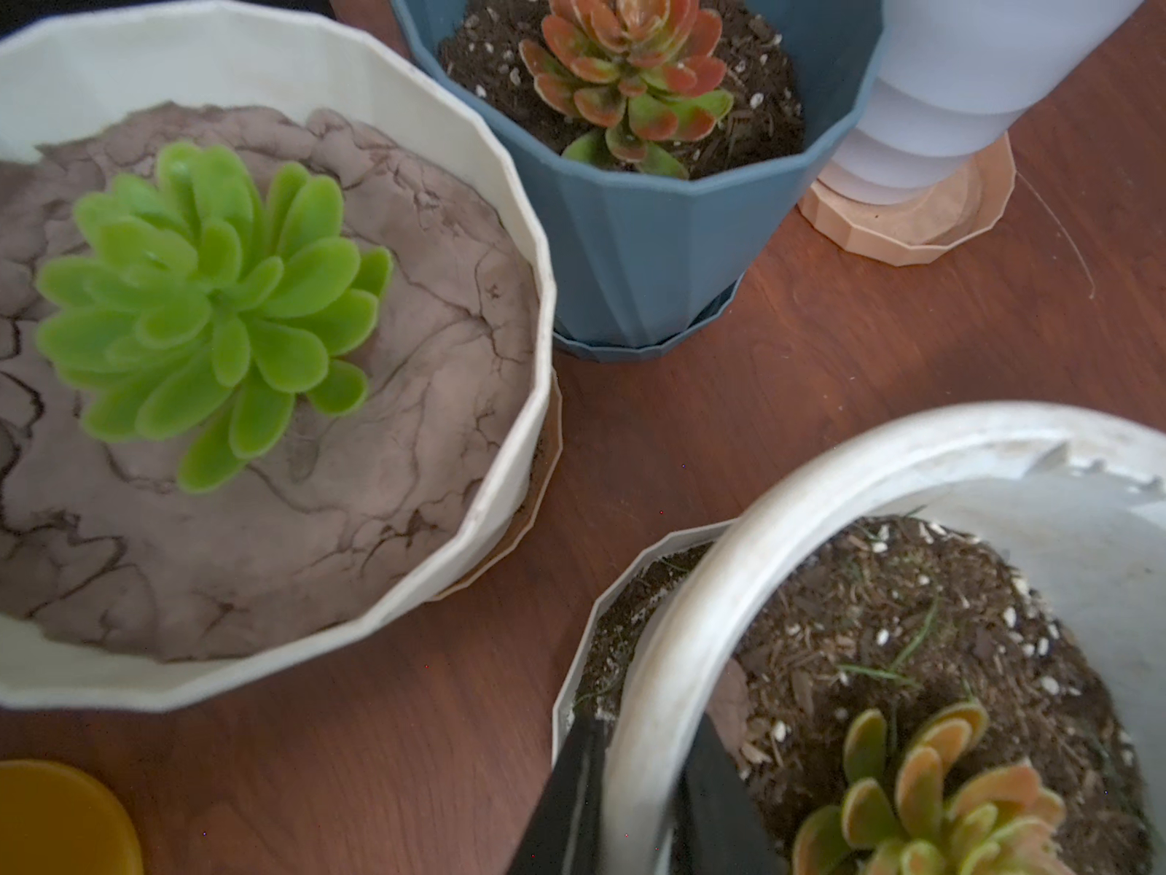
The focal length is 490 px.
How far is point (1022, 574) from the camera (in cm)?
13.6
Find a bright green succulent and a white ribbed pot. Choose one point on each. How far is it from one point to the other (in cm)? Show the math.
Bright green succulent: pixel (219, 299), depth ≈ 10.1 cm
White ribbed pot: pixel (977, 59), depth ≈ 18.7 cm
Offset across the image ≈ 24.2 cm
Depth offset = 18.7 − 10.1 = 8.6 cm
Distance = √(offset across the image² + depth offset²) = √(24.2² + 8.6²) = 25.7 cm
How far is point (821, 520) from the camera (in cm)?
7.8
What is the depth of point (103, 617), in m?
0.10
